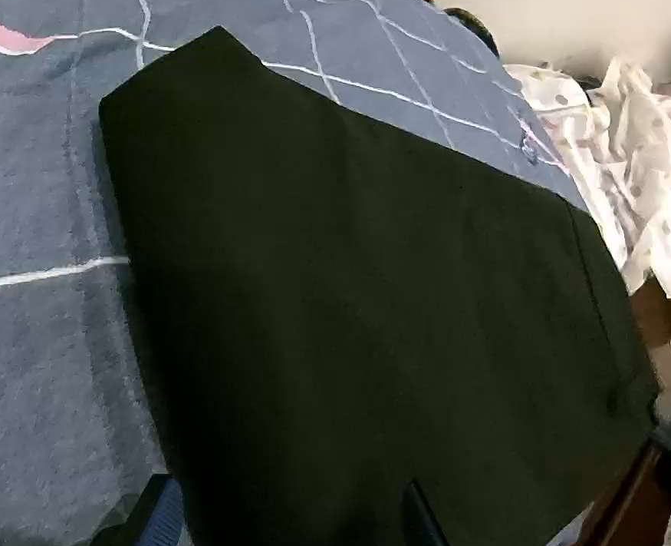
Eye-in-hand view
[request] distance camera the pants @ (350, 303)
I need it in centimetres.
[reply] 15.7 centimeters
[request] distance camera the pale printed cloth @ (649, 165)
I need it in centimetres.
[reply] 89.7 centimeters
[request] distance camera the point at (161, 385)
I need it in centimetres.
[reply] 14.0 centimeters
